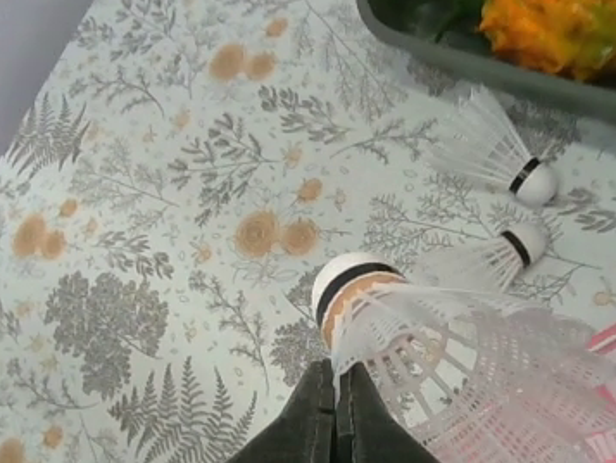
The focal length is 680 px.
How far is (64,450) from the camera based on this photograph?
0.564 metres

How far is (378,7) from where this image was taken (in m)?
0.491

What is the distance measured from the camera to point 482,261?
1.408ft

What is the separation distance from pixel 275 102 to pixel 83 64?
0.908 feet

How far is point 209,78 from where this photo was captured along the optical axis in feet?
2.096

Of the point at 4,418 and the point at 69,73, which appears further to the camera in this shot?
the point at 69,73

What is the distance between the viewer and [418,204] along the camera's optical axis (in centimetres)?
47.9

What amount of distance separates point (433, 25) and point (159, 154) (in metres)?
0.278

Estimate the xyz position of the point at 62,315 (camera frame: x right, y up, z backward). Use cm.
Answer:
(-22.3, -7.7, -62.5)

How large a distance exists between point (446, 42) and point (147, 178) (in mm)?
297

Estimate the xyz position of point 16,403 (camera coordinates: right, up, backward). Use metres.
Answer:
(-0.263, -0.156, -0.614)

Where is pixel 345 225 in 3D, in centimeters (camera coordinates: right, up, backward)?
(2.8, 0.4, -50.4)

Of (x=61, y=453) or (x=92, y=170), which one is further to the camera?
(x=92, y=170)

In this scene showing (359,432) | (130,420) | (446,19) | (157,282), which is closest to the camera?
(359,432)

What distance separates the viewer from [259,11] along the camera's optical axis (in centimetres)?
63.8

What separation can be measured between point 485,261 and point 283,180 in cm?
18.9

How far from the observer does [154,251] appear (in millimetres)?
594

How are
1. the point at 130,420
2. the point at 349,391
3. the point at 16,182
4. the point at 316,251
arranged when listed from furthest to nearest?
1. the point at 16,182
2. the point at 130,420
3. the point at 316,251
4. the point at 349,391

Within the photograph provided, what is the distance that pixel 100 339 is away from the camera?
589 millimetres

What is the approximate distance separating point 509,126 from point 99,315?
0.383 meters

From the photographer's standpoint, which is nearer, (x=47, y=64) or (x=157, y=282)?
(x=157, y=282)

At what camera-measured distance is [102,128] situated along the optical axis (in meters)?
0.693

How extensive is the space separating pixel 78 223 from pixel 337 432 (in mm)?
604
